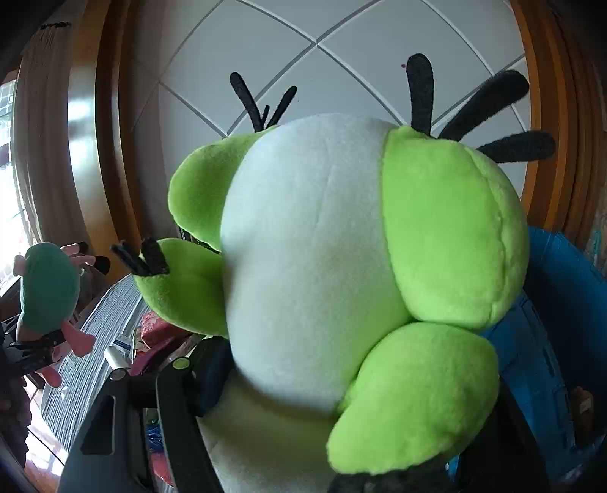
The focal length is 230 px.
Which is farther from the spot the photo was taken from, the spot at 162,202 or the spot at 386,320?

the spot at 162,202

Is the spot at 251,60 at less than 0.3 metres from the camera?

no

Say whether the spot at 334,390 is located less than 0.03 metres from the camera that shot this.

no

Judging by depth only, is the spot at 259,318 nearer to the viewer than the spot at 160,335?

yes

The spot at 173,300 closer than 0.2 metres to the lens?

yes

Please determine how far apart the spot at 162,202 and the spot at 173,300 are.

~0.971 metres

